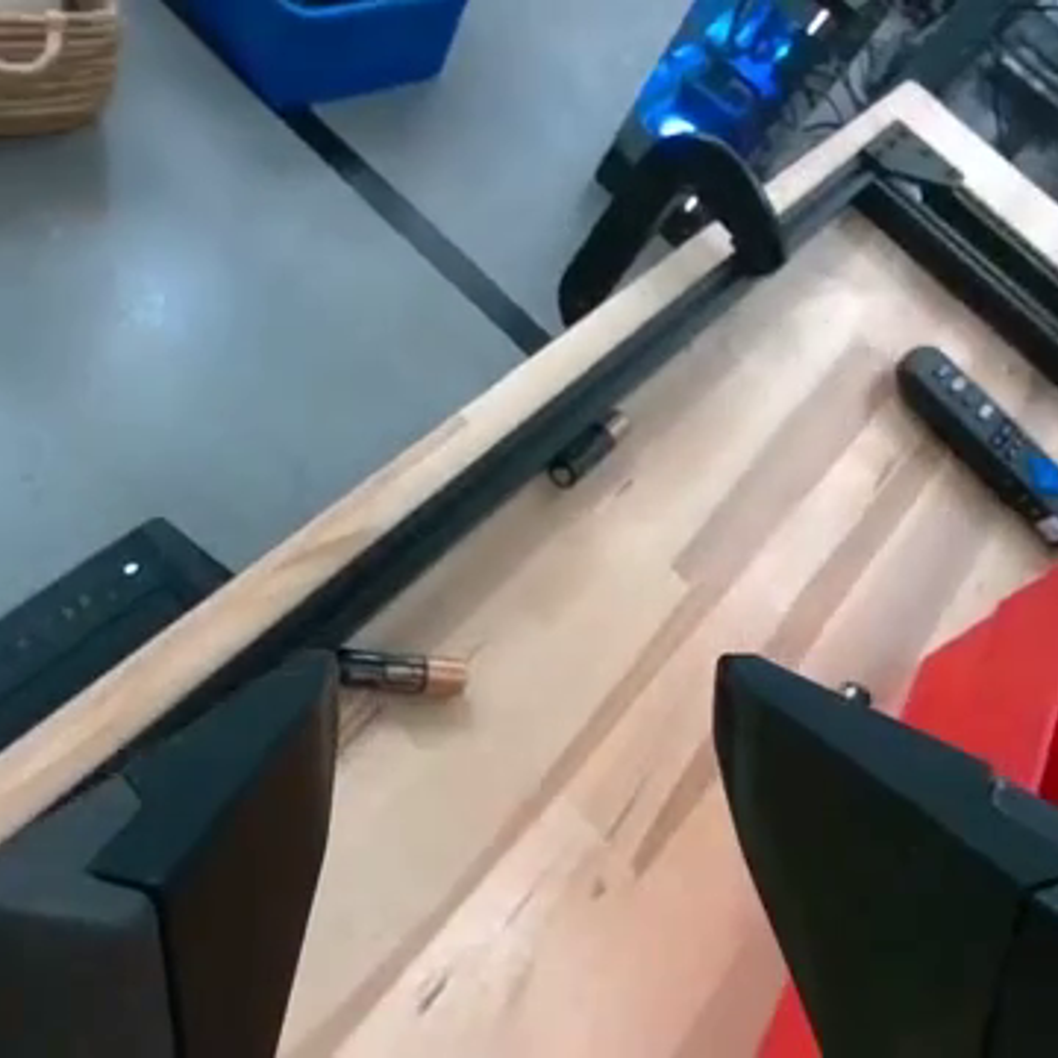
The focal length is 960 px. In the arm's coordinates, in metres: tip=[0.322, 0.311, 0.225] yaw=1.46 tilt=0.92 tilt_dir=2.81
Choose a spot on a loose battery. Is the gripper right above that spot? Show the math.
Loose battery: at (401, 674)
Where the gripper would land: (287, 961)
Error right in the image: about 0.032 m
Error up in the image: about 0.097 m
Image right, in the arm's axes = (cos(yaw), sin(yaw)) = (cos(1.46), sin(1.46)) = (0.111, 0.994)
Image up, in the arm's axes = (-sin(yaw), cos(yaw)) = (-0.994, 0.111)
Move = error right * image right + error up * image up = 0.032 * (0.111, 0.994) + 0.097 * (-0.994, 0.111) = (-0.093, 0.043) m
Target = tip + move = (0.322, 0.311) + (-0.093, 0.043) = (0.229, 0.354) m
Length of the move = sqrt((-0.093)^2 + 0.043^2) = 0.102 m
Lined up (within 0.02 m)? 0.102 >= 0.02, so no
